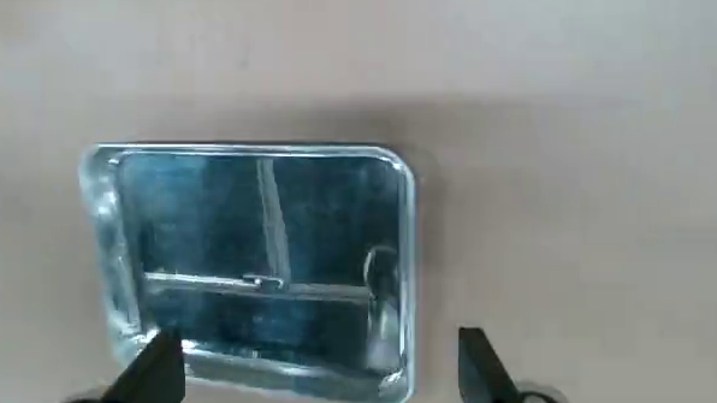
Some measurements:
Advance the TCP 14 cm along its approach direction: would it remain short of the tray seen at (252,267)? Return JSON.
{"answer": true}

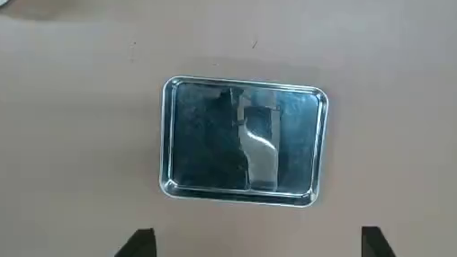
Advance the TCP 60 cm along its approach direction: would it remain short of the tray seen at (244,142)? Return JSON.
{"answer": false}

